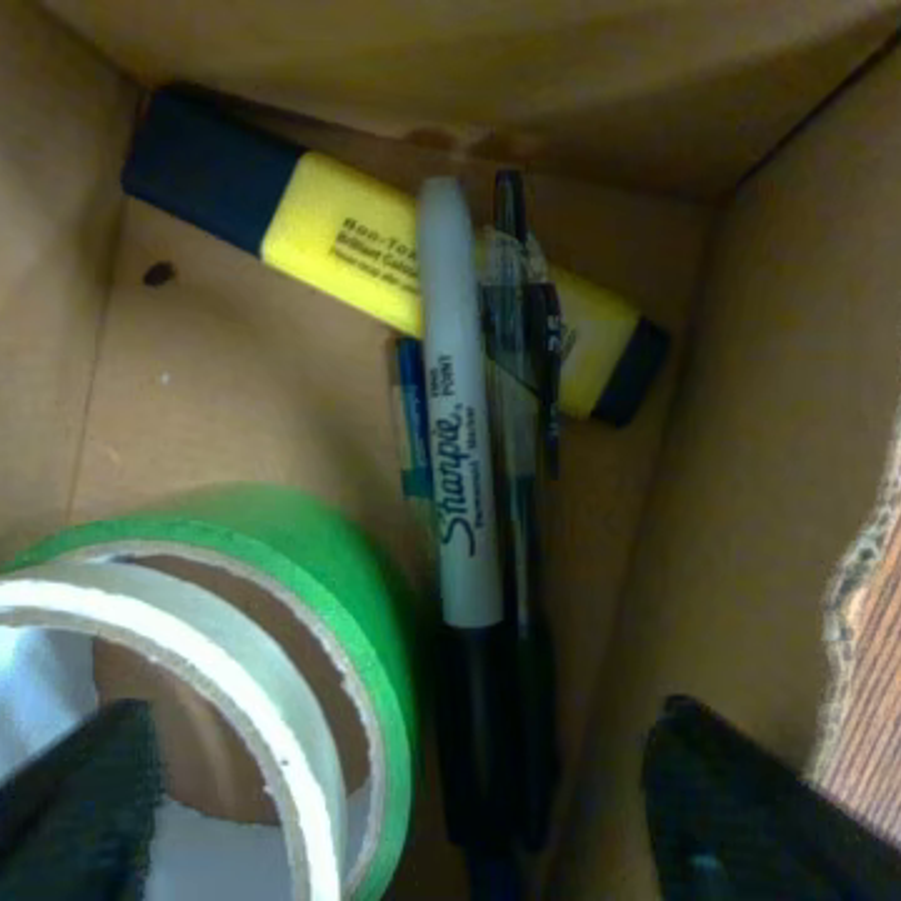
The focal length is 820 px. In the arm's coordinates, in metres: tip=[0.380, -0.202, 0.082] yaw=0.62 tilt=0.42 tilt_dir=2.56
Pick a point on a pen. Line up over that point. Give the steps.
Pen: pixel (474, 636)
Spot straight below the gripper: (467, 601)
Error right in the image ≈ 0.002 m
Error up in the image ≈ -0.008 m
Image right, in the arm's axes = (cos(yaw), sin(yaw)) = (cos(0.62), sin(0.62)) = (0.814, 0.581)
Image up, in the arm's axes = (-sin(yaw), cos(yaw)) = (-0.581, 0.814)
Move = error right · image right + error up · image up = 0.002 · (0.814, 0.581) + (-0.008) · (-0.581, 0.814) = (0.006, -0.005) m
New position = tip + move = (0.380, -0.202) + (0.006, -0.005) = (0.386, -0.207) m
Length of the move = √(0.006² + (-0.005)²) = 0.008 m
Lined up before moving (within 0.02 m)? 0.008 < 0.02, so yes
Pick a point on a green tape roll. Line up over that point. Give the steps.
Green tape roll: pixel (261, 526)
Spot straight below the gripper: (467, 601)
Error right in the image ≈ -0.034 m
Error up in the image ≈ 0.017 m
Image right, in the arm's axes = (cos(yaw), sin(yaw)) = (cos(0.62), sin(0.62)) = (0.814, 0.581)
Image up, in the arm's axes = (-sin(yaw), cos(yaw)) = (-0.581, 0.814)
Move = error right · image right + error up · image up = -0.034 · (0.814, 0.581) + 0.017 · (-0.581, 0.814) = (-0.038, -0.006) m
New position = tip + move = (0.380, -0.202) + (-0.038, -0.006) = (0.342, -0.208) m
Length of the move = √((-0.038)² + (-0.006)²) = 0.038 m
Lined up before moving (within 0.02 m)? 0.038 ≥ 0.02, so no
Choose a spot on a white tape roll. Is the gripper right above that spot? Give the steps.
White tape roll: pixel (128, 604)
Spot straight below the gripper: (467, 601)
Error right in the image ≈ -0.041 m
Error up in the image ≈ 0.011 m
Image right, in the arm's axes = (cos(yaw), sin(yaw)) = (cos(0.62), sin(0.62)) = (0.814, 0.581)
Image up, in the arm's axes = (-sin(yaw), cos(yaw)) = (-0.581, 0.814)
Move = error right · image right + error up · image up = -0.041 · (0.814, 0.581) + 0.011 · (-0.581, 0.814) = (-0.040, -0.015) m
New position = tip + move = (0.380, -0.202) + (-0.040, -0.015) = (0.340, -0.217) m
Length of the move = √((-0.040)² + (-0.015)²) = 0.043 m
Lined up (within 0.02 m)? 0.043 ≥ 0.02, so no
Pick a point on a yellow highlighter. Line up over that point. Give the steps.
Yellow highlighter: pixel (234, 178)
Spot straight below the gripper: (467, 601)
Error right in the image ≈ -0.052 m
Error up in the image ≈ 0.087 m
Image right, in the arm's axes = (cos(yaw), sin(yaw)) = (cos(0.62), sin(0.62)) = (0.814, 0.581)
Image up, in the arm's axes = (-sin(yaw), cos(yaw)) = (-0.581, 0.814)
Move = error right · image right + error up · image up = -0.052 · (0.814, 0.581) + 0.087 · (-0.581, 0.814) = (-0.093, 0.041) m
New position = tip + move = (0.380, -0.202) + (-0.093, 0.041) = (0.287, -0.161) m
Length of the move = √((-0.093)² + 0.041²) = 0.102 m
Lined up before moving (within 0.02 m)? 0.102 ≥ 0.02, so no
